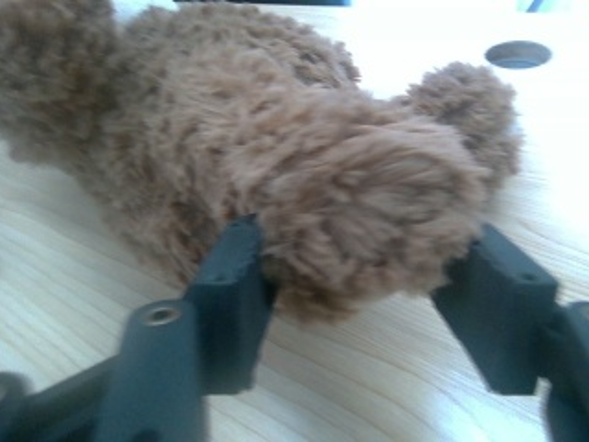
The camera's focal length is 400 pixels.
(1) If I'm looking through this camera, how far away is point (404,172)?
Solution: 7.5 cm
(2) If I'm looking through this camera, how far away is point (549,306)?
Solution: 6.7 cm
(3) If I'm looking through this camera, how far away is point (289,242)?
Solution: 7.9 cm
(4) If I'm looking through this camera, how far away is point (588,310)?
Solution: 6.3 cm
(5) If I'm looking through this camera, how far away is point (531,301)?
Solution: 6.7 cm
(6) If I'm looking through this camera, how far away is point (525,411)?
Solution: 13.8 cm
